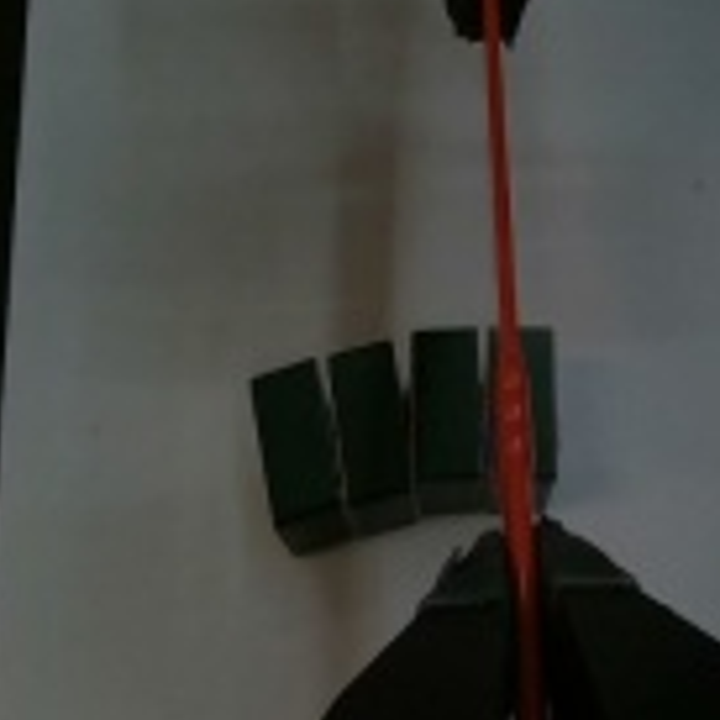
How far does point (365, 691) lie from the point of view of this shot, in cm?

8.9 centimeters.

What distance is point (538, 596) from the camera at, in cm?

11.0 centimeters.

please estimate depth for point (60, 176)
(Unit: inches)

13.1 inches.

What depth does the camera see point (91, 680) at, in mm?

279 millimeters.

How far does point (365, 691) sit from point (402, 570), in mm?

187 millimeters.

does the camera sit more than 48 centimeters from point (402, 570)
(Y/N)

N.

